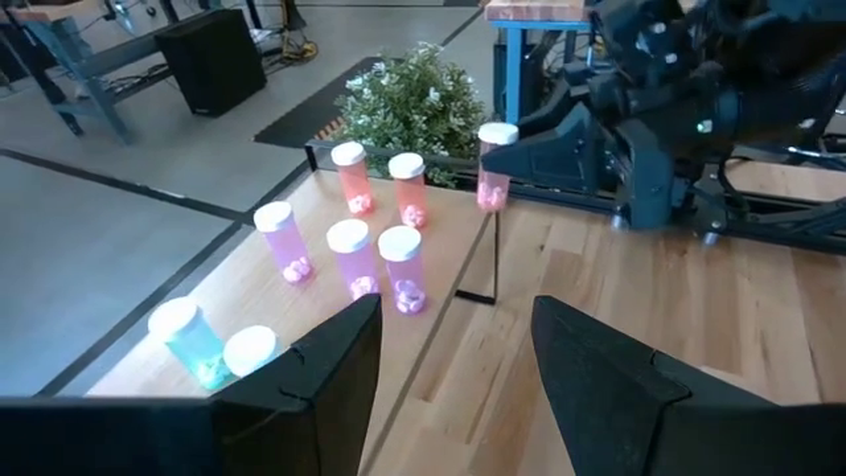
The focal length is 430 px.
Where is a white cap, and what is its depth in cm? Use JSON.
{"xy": [401, 238], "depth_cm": 26.8}
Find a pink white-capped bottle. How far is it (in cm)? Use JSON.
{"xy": [406, 167], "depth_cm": 33.3}
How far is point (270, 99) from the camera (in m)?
3.141
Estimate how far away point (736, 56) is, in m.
0.256
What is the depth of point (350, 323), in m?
0.086
